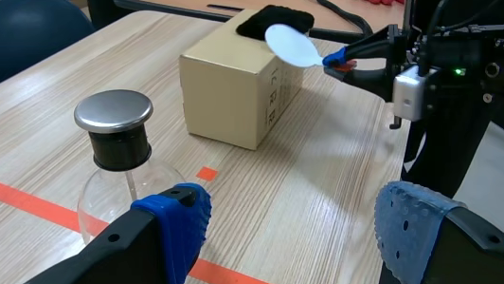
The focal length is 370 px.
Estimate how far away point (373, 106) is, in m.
0.538
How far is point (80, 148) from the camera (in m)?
0.453
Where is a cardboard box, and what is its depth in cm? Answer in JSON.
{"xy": [238, 88], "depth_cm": 41.1}
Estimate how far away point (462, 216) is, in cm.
9.7
